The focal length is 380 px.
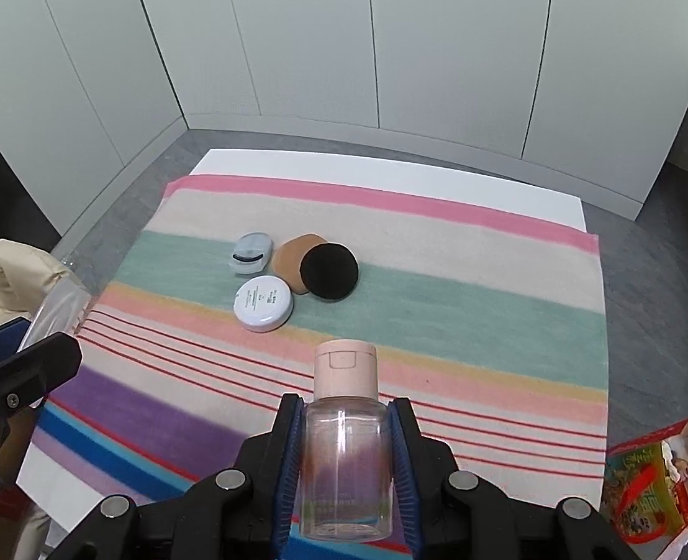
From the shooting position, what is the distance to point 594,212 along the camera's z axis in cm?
102.6

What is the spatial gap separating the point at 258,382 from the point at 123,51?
1.424 meters

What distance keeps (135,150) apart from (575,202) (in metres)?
1.506

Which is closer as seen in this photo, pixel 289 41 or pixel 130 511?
pixel 130 511

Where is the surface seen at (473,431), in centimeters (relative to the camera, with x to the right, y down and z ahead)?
(10.4, 12.0, 27.6)

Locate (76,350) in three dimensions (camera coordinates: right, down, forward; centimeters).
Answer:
(-10.3, 2.5, 11.9)

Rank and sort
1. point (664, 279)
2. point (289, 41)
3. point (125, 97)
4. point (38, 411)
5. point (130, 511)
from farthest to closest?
point (125, 97), point (289, 41), point (664, 279), point (38, 411), point (130, 511)

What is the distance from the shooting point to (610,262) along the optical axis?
0.909 metres

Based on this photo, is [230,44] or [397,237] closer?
[397,237]

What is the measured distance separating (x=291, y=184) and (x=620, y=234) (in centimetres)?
105.7

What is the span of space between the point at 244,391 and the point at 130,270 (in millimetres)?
231

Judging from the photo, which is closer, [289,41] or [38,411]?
[38,411]

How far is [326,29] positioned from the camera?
97.1 cm

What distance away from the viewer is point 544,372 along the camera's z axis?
0.976ft

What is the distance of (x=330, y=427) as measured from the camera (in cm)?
10.2

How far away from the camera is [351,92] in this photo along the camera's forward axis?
113.2cm

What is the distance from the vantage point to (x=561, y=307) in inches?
13.14

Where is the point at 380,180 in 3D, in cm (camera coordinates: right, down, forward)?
(4.5, -12.4, 46.3)

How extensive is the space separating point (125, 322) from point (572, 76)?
1.101 meters

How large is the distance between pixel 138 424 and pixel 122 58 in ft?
4.590

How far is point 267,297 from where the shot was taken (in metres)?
0.354

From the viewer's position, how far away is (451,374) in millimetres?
308

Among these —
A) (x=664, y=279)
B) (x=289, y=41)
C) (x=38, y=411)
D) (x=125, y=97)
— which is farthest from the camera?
(x=125, y=97)
